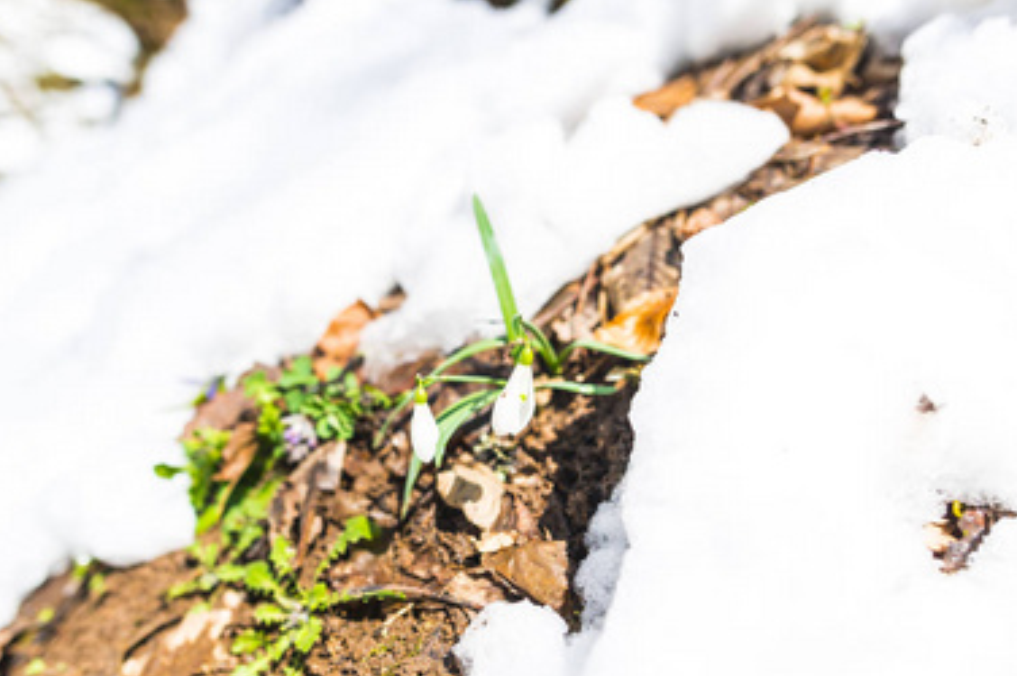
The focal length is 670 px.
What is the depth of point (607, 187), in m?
0.236
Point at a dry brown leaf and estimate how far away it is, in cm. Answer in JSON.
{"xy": [815, 112], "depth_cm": 23.2}
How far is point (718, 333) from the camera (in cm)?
15.4
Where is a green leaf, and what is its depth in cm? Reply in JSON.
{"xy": [496, 269], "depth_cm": 21.0}
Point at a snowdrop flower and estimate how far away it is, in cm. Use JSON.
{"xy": [515, 398], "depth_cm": 17.8}
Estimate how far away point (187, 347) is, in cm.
29.9
